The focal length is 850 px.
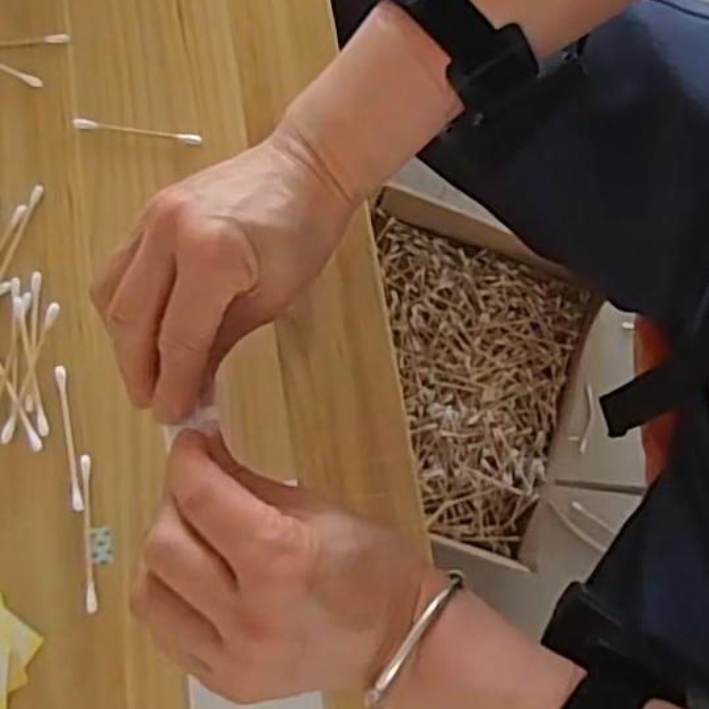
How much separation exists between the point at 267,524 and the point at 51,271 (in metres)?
0.213

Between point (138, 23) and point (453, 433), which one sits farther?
point (453, 433)

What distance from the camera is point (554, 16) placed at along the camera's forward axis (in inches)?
12.90

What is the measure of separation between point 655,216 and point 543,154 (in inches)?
2.57

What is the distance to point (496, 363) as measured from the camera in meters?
0.917

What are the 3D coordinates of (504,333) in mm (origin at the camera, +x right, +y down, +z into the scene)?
(162, -26, 922)

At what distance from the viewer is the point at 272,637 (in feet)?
1.024

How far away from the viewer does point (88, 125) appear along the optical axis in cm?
46.0

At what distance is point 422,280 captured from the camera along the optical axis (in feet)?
3.038

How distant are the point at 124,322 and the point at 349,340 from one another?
0.482ft

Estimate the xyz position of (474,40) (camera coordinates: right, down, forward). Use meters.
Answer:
(0.049, -0.127, 0.329)

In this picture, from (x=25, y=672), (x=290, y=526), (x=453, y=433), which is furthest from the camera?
(x=453, y=433)

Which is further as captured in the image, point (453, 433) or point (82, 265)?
point (453, 433)

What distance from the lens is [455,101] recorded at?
0.345 m

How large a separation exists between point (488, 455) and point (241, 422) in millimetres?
503

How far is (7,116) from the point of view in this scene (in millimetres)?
461

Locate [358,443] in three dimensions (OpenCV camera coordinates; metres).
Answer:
(0.002, 0.043, 0.443)

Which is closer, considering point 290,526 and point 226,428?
point 290,526

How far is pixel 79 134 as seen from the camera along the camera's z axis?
1.509 ft

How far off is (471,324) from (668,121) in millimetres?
509

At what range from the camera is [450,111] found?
346 millimetres

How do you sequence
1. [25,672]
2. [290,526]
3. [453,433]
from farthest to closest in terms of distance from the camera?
1. [453,433]
2. [25,672]
3. [290,526]

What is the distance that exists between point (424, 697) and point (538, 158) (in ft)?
0.858
